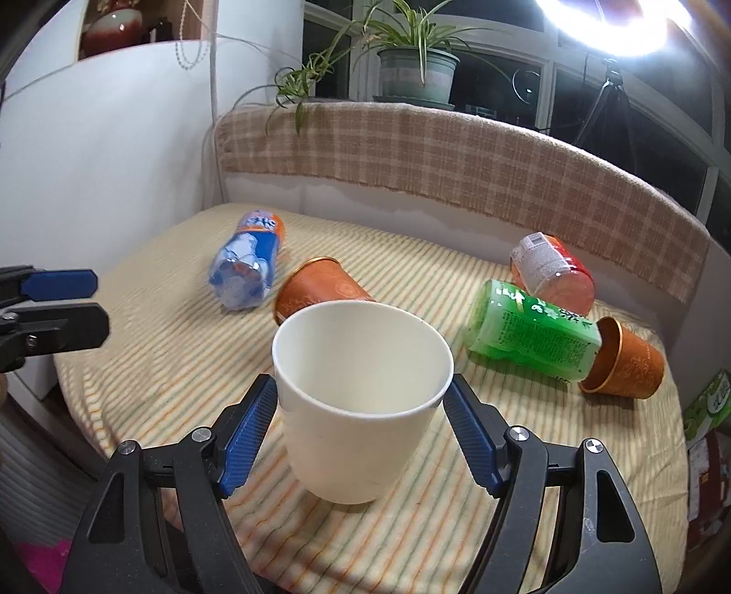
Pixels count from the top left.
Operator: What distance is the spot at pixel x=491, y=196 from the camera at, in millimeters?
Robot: Approximately 320 millimeters.
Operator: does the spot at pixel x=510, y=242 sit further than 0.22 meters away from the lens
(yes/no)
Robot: Yes.
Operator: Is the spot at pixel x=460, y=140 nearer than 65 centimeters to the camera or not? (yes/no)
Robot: Yes.
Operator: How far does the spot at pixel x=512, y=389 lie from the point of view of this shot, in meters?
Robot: Approximately 0.198 meters.
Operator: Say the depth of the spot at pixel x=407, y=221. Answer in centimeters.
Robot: Approximately 40.4 centimeters.
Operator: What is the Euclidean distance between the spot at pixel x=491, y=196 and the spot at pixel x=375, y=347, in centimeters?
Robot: Approximately 29.2 centimeters.
